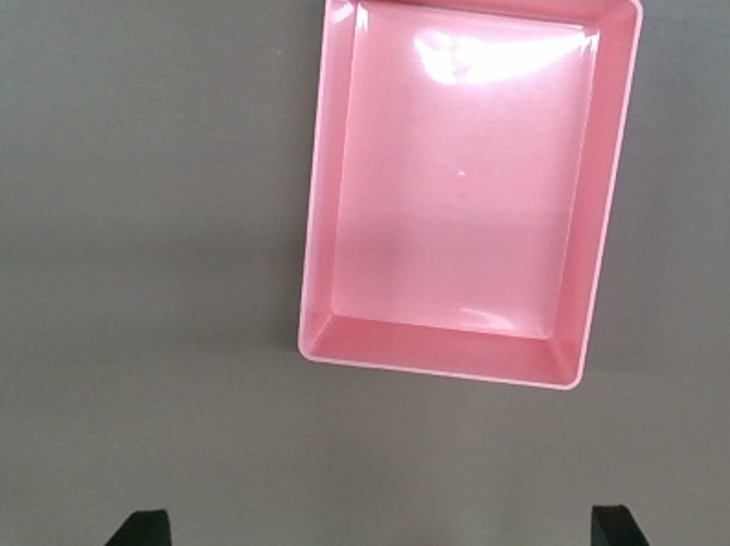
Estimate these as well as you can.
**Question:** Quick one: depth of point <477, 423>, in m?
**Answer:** 0.713 meters.

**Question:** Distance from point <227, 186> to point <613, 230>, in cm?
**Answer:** 36.7 centimeters.

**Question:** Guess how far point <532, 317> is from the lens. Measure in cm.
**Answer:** 68.2 centimeters.

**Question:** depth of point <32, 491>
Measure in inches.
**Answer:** 31.0 inches.

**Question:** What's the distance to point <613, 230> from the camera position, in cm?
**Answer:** 65.2 centimeters.

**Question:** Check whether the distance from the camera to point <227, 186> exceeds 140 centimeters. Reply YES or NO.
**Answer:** NO.

